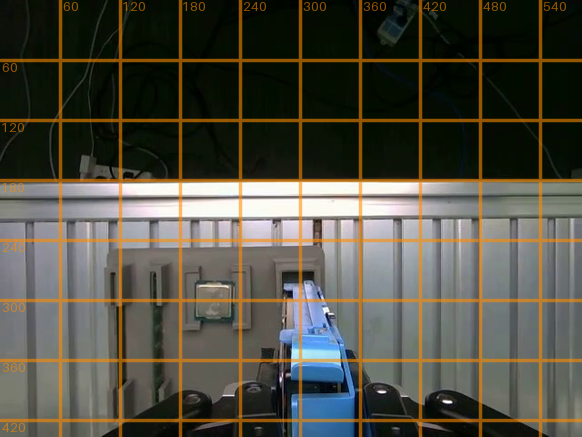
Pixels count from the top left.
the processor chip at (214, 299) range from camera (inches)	13.0
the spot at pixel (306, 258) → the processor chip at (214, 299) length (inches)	3.7
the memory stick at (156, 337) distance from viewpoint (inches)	12.7
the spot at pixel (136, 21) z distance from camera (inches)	46.0
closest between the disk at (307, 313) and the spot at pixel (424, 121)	disk at (307, 313)
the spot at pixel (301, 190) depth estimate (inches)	13.9
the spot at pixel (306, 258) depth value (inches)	13.5
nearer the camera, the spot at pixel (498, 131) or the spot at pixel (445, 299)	spot at pixel (445, 299)
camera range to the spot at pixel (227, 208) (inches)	13.8
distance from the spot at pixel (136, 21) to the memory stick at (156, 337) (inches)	47.3
